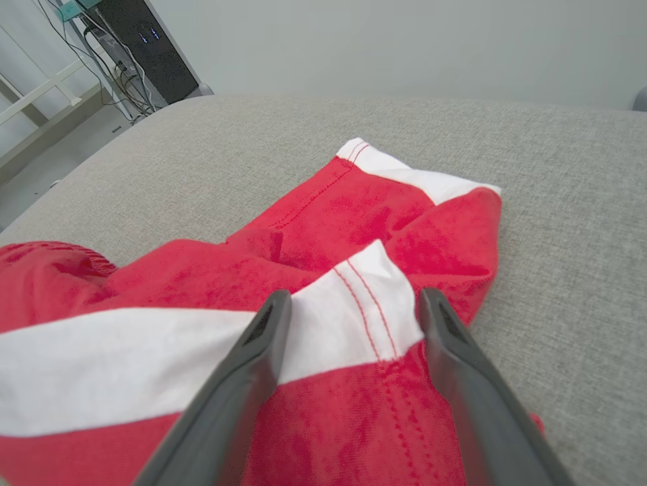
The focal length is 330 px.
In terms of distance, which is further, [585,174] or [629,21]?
[629,21]

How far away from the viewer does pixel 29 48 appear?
1.66 m

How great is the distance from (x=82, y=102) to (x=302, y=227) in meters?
2.21

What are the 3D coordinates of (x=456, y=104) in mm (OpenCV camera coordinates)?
(101, -105, 245)

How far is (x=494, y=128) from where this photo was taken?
0.20 meters

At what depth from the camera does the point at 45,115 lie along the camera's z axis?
1.82 m

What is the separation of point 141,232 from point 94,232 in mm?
57

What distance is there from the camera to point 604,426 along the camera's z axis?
8.6 centimetres

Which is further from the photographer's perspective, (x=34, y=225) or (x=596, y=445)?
(x=34, y=225)

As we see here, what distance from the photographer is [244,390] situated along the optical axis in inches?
2.89

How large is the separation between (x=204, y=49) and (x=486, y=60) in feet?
1.99

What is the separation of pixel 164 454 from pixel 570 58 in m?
0.49

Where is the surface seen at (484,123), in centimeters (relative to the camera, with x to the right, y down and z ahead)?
(10.8, -8.0, 21.3)

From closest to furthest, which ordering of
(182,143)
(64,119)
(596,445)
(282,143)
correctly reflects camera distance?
(596,445) → (282,143) → (182,143) → (64,119)

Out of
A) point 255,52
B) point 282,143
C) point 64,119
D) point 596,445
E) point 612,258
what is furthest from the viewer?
point 64,119

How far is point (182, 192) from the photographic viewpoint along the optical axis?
10.49 inches

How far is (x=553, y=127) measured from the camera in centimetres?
18.8

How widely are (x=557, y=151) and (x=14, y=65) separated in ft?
7.75

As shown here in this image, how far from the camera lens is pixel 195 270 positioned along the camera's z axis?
0.419ft

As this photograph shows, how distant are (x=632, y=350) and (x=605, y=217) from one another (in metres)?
0.06

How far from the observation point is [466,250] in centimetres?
11.3

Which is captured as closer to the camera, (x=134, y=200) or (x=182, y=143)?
(x=134, y=200)

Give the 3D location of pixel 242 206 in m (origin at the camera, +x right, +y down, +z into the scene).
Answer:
(-0.052, -0.023, 0.222)
